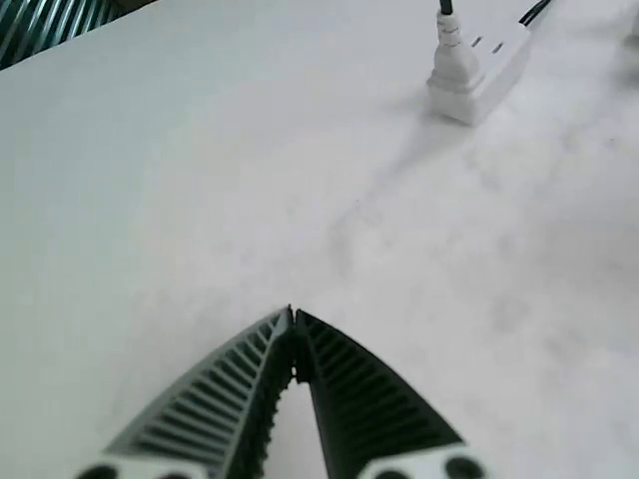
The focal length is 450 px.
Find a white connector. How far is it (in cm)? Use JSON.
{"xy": [480, 65], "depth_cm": 20.3}
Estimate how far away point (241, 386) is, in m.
0.095
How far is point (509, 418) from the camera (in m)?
0.154
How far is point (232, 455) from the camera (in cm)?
8.0
